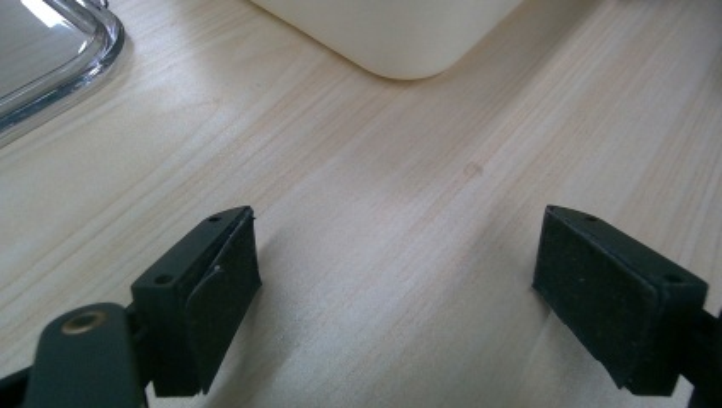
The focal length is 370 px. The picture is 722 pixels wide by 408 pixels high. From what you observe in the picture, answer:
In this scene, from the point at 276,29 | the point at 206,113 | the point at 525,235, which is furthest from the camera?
the point at 276,29

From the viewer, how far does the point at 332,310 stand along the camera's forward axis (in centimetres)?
10.0

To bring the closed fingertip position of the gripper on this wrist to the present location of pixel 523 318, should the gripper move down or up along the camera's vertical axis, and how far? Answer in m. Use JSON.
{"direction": "down", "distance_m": 0.024}

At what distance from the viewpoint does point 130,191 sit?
118 millimetres

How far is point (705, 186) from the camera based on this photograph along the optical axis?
12.0 cm

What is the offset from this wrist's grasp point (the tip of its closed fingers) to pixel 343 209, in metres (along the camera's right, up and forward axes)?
(-0.015, 0.006, 0.001)

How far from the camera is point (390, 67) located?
5.32 inches

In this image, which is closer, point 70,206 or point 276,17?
point 70,206

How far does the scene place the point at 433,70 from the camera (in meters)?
0.137

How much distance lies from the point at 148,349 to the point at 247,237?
1.27 inches

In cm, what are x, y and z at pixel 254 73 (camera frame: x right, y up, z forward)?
(-4.2, 5.1, 14.4)

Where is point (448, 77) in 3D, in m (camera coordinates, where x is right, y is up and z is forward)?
(0.034, 0.049, 0.143)

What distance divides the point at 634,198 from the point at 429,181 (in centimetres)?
6.5

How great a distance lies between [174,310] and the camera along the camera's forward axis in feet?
0.196

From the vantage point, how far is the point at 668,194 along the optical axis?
0.388 feet

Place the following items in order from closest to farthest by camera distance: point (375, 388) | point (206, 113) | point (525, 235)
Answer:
point (375, 388) < point (525, 235) < point (206, 113)

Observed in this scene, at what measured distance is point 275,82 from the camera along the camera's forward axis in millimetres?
141

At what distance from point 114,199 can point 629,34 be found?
0.687 feet

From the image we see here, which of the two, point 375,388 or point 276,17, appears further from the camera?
point 276,17

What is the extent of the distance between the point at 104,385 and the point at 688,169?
0.542 ft

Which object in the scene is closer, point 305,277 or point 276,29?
point 305,277

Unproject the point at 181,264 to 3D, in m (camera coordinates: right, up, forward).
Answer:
(-0.032, -0.011, 0.065)

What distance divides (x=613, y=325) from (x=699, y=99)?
0.416 ft

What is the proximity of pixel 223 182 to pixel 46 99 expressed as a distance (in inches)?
3.15

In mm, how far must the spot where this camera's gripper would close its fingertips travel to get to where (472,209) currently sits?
26

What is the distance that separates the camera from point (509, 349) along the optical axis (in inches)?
3.77

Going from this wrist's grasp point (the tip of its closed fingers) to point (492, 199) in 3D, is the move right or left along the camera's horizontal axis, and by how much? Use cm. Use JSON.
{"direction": "right", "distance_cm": 3.2}
